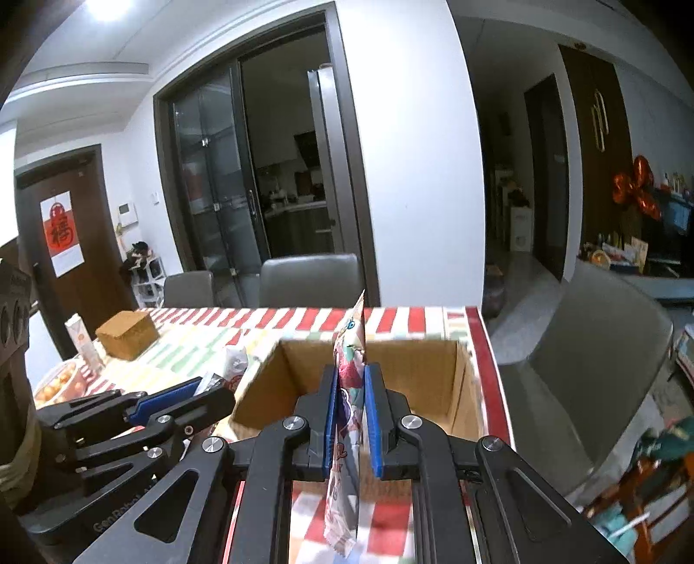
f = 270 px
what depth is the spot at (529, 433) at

0.51 m

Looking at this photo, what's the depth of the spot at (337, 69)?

1.00 m

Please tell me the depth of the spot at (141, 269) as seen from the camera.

1.74 m

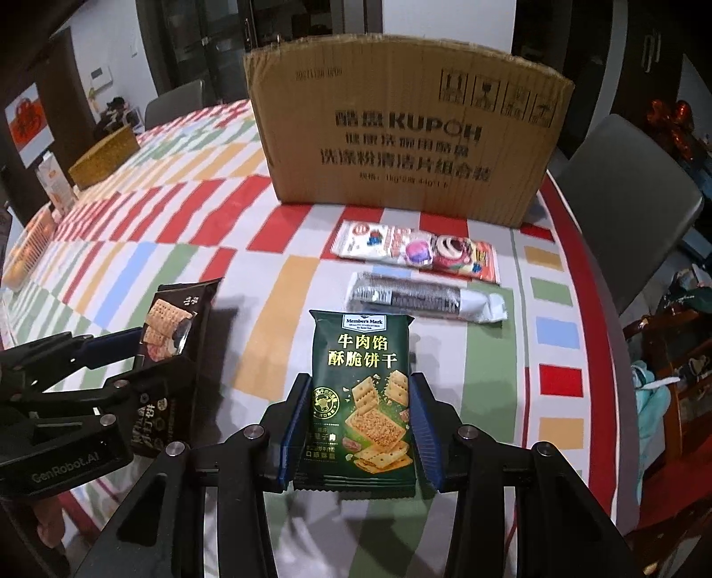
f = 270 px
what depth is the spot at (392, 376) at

0.12 m

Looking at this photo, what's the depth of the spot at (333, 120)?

0.16 m

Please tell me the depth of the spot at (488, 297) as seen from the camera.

0.17 m

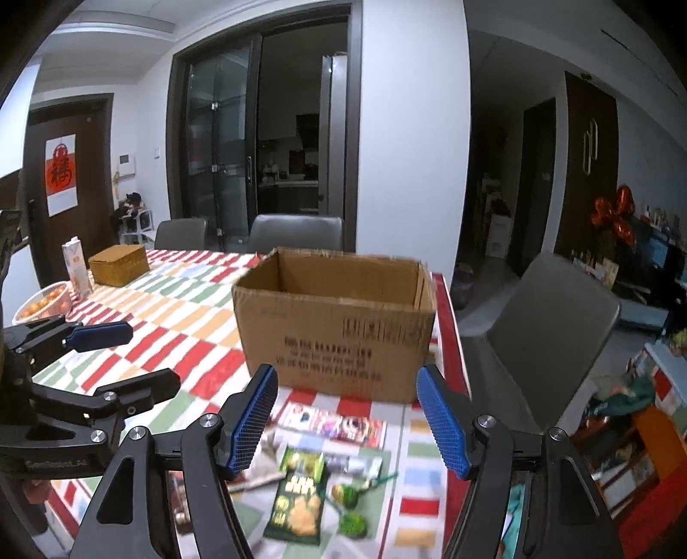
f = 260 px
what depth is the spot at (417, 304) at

0.38 m

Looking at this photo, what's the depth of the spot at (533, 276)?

0.64 m

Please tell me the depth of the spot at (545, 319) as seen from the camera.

0.56 m

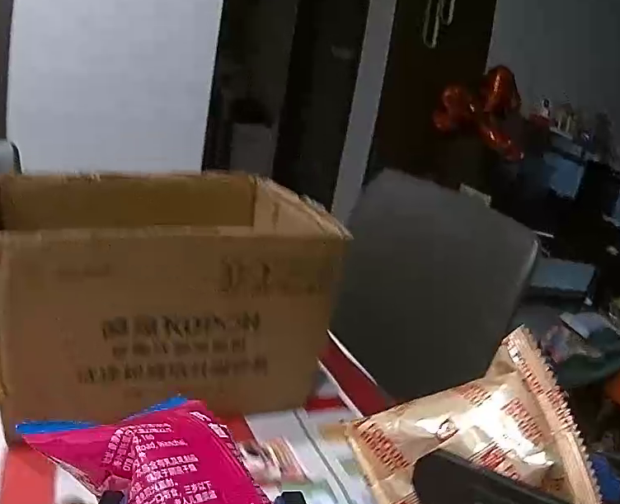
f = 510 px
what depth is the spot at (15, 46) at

1.17 m

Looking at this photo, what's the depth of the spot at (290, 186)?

3.72 m

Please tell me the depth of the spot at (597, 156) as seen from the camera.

3.32 m

